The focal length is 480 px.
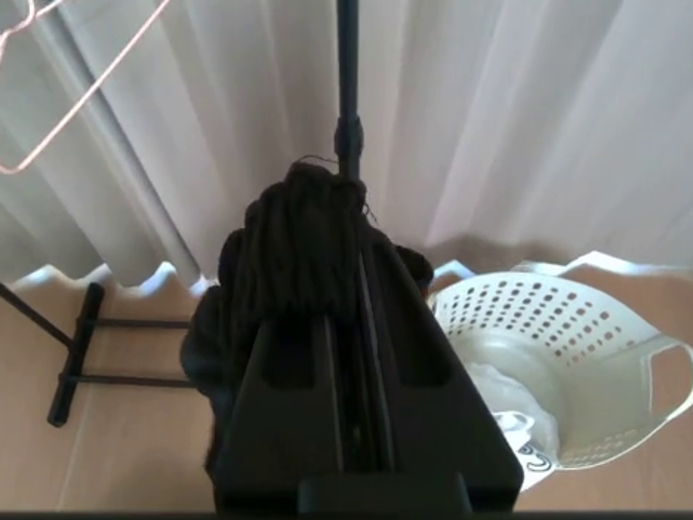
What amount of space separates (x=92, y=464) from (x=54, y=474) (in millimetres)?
95

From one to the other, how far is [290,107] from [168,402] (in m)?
0.815

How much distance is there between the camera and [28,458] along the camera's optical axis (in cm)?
113.2

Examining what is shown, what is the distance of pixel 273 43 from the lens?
2.571 ft

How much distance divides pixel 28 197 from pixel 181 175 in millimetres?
414

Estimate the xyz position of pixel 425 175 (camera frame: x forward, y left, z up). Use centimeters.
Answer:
(105.4, -16.9, 18.2)

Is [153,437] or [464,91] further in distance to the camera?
[153,437]

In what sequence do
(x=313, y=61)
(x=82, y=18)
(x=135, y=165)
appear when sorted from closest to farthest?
(x=82, y=18) → (x=313, y=61) → (x=135, y=165)

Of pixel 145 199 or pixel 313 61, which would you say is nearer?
pixel 313 61

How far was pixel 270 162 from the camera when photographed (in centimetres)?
101.6

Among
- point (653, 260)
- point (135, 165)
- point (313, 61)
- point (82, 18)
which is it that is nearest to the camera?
point (82, 18)

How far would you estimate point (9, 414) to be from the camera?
3.899 feet

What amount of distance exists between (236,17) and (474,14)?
35.5 centimetres

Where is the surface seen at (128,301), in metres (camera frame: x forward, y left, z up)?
(1.369, 0.646, -0.123)

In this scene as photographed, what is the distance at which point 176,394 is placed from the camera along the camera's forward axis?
1230 millimetres

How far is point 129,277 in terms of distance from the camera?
4.378ft

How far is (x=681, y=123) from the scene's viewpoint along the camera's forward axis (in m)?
0.910

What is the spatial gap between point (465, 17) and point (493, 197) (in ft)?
1.569

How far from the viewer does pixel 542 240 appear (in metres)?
1.265

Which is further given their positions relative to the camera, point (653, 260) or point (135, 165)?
point (653, 260)

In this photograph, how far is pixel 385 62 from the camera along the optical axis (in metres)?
0.823

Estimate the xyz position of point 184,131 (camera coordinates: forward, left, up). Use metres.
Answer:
(0.916, 0.318, 0.253)

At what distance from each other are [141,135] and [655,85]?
0.896m
